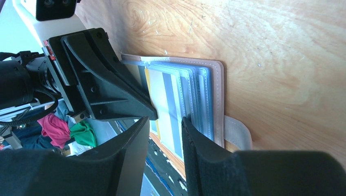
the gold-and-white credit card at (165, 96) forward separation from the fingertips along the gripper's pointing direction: 1.0 in.
